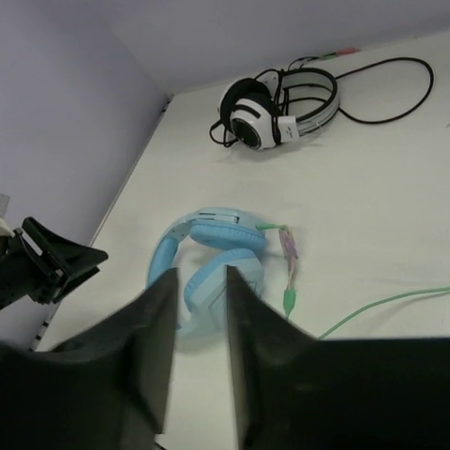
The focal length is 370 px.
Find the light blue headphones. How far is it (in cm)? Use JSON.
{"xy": [224, 229], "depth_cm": 49.1}
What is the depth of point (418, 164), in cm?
47.6
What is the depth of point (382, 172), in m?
0.50
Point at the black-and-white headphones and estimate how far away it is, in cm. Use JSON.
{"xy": [255, 117], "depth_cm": 58.6}
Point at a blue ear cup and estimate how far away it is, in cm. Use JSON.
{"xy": [205, 288], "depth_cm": 44.2}
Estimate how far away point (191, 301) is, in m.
0.45
